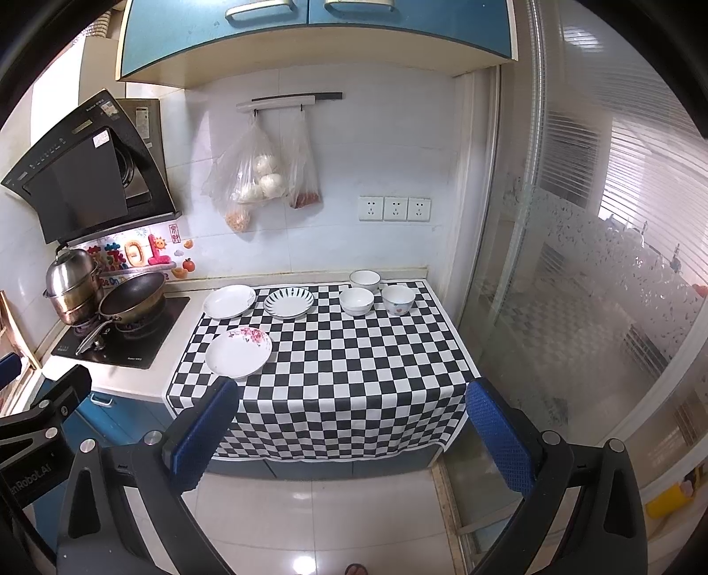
direct distance the striped plate at (289, 302)–the plain white plate at (229, 301) - 23.9 centimetres
depth at the striped plate at (289, 302) - 93.7 centimetres
the flowered plate at (238, 352) observed depth - 73.7 centimetres
the surface at (189, 279) z distance from camera - 99.6 centimetres
depth at the plain white plate at (229, 301) - 94.6 centimetres
